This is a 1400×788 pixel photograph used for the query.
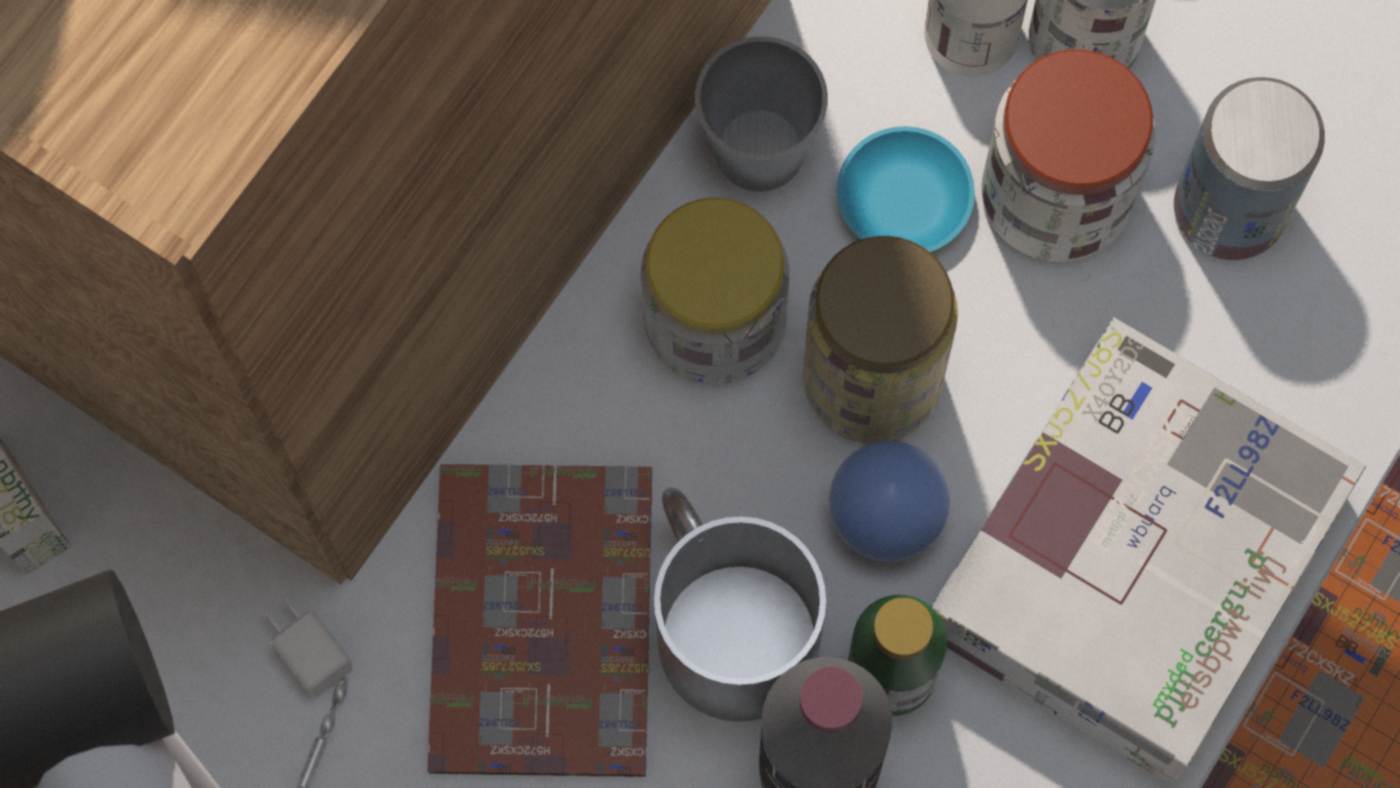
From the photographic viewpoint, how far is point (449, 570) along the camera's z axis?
170.5 cm

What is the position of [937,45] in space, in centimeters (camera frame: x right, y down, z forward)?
(13.8, -20.2, 178.0)

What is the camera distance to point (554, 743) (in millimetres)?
1676

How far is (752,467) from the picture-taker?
1.730 m

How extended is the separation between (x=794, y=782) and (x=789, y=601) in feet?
0.563

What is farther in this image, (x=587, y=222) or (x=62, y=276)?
(x=587, y=222)

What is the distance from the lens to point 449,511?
5.625ft

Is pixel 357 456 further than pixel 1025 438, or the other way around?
pixel 1025 438

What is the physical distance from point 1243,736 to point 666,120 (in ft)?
3.293

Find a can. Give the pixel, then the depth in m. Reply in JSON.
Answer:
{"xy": [1248, 167], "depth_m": 1.650}

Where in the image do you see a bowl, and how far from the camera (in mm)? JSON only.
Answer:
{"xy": [906, 187], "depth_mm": 1774}

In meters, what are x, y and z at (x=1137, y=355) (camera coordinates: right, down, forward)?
(0.240, -0.021, 1.683)

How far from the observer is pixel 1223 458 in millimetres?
1666

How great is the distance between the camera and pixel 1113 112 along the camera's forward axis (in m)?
1.663

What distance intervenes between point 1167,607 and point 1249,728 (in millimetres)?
921

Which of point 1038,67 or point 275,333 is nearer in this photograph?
point 275,333

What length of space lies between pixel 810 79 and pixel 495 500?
295mm

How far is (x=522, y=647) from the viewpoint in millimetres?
1692

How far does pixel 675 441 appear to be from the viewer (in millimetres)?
1735
